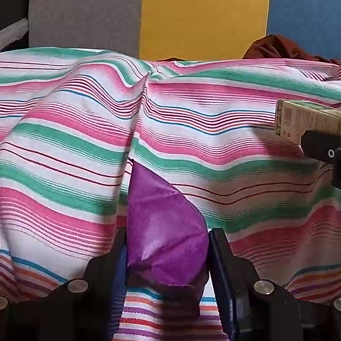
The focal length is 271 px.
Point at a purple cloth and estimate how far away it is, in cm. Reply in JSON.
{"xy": [162, 230], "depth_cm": 10.1}
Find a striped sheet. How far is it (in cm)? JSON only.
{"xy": [65, 147], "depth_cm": 17.9}
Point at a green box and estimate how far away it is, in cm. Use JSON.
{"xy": [316, 118], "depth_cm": 16.7}
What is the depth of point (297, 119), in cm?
18.4
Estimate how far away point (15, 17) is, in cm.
74.1
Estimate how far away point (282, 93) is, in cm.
26.9
